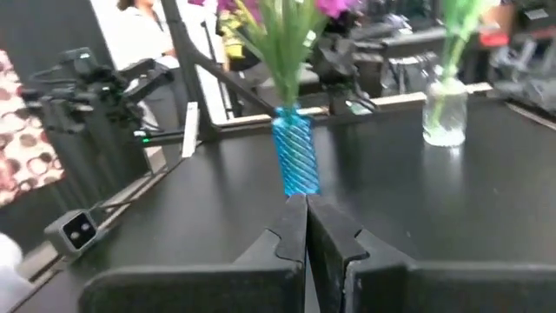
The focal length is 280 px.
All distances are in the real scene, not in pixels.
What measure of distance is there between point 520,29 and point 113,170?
10.510ft

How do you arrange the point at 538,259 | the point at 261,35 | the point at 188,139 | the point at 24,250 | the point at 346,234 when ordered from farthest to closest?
the point at 24,250
the point at 188,139
the point at 261,35
the point at 538,259
the point at 346,234

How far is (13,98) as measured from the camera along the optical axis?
5.941 ft

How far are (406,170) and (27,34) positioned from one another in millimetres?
2505

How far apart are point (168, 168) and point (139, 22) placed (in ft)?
6.32

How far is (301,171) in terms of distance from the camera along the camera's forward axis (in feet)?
1.31

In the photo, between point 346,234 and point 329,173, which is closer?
point 346,234

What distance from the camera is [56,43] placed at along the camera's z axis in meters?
1.98

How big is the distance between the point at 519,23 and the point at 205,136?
213.7 centimetres

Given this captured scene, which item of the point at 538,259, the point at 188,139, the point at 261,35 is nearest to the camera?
the point at 538,259

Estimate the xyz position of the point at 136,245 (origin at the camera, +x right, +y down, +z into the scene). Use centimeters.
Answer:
(-20.2, 12.3, 38.4)

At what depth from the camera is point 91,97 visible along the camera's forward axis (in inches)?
24.21

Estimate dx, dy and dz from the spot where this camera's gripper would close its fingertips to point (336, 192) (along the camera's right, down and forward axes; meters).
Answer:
(0.069, 0.035, 0.307)

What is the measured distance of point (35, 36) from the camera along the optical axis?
1884 millimetres

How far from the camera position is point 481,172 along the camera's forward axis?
0.39 meters

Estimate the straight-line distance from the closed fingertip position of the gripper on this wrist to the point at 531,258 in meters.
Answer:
0.27

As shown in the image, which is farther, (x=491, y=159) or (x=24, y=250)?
(x=24, y=250)

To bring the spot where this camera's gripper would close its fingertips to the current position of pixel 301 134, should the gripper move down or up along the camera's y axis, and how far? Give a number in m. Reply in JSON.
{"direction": "up", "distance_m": 0.048}

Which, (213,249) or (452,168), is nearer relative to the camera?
(213,249)

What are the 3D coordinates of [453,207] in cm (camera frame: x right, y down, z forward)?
(20.7, 6.2, 33.9)

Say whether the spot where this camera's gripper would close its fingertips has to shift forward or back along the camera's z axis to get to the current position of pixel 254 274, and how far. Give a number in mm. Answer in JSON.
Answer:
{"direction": "back", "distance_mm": 75}

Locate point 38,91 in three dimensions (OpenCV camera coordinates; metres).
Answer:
(-0.507, -0.134, 0.576)

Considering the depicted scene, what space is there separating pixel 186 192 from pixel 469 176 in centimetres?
45.2

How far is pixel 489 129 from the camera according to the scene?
1.686ft

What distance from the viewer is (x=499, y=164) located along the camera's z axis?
1.326 feet

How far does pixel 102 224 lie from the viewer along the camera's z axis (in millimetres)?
431

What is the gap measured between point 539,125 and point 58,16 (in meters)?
2.70
